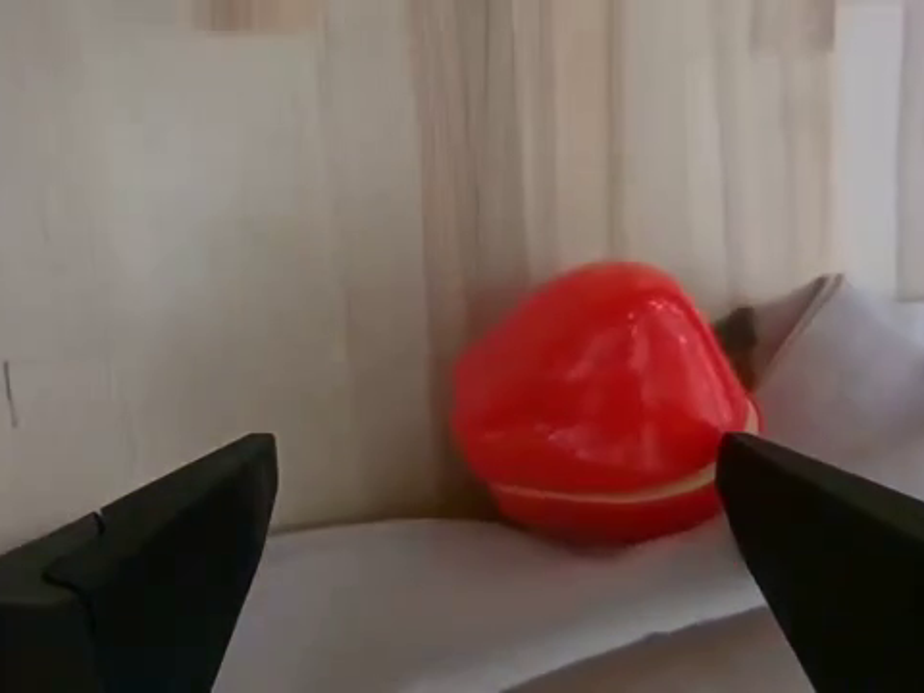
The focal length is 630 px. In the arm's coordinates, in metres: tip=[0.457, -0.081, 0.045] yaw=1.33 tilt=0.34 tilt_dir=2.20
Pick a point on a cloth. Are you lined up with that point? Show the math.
Cloth: at (878, 362)
Where the gripper would land: (475, 429)
Offset right in the picture: about 0.119 m
Offset up in the picture: about 0.010 m
Picture right, in the arm's axes = (cos(yaw), sin(yaw)) = (cos(1.33), sin(1.33)) = (0.238, 0.971)
Picture up, in the arm's axes = (-sin(yaw), cos(yaw)) = (-0.971, 0.238)
Move = offset right * picture right + offset up * picture up = 0.119 * (0.238, 0.971) + 0.010 * (-0.971, 0.238) = (0.019, 0.118) m
New position = tip + move = (0.457, -0.081) + (0.019, 0.118) = (0.476, 0.037) m
Length of the move = sqrt(0.019^2 + 0.118^2) = 0.120 m
Lined up (within 0.02 m)? 0.120 >= 0.02, so no
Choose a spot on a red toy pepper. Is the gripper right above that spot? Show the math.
Red toy pepper: at (599, 403)
Where the gripper would land: (475, 429)
Offset right in the picture: about 0.021 m
Offset up in the picture: about 0.007 m
Picture right, in the arm's axes = (cos(yaw), sin(yaw)) = (cos(1.33), sin(1.33)) = (0.238, 0.971)
Picture up, in the arm's axes = (-sin(yaw), cos(yaw)) = (-0.971, 0.238)
Move = offset right * picture right + offset up * picture up = 0.021 * (0.238, 0.971) + 0.007 * (-0.971, 0.238) = (-0.002, 0.022) m
New position = tip + move = (0.457, -0.081) + (-0.002, 0.022) = (0.455, -0.059) m
Length of the move = sqrt((-0.002)^2 + 0.022^2) = 0.022 m
Lined up (within 0.02 m)? 0.022 >= 0.02, so no
